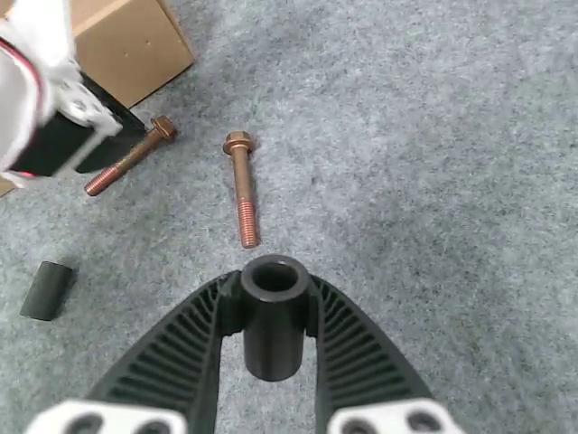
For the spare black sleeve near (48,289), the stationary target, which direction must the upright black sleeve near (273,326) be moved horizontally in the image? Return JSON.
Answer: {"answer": "left"}
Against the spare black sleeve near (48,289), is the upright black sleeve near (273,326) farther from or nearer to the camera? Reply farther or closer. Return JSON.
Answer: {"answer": "closer"}
